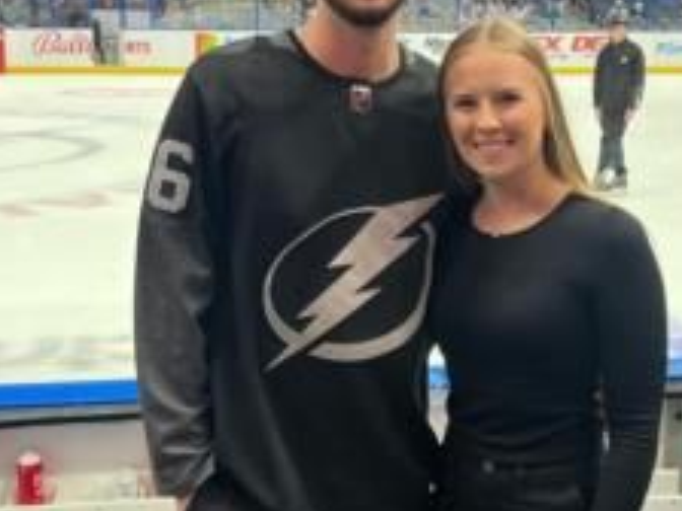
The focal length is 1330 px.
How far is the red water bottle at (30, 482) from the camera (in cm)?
214.6
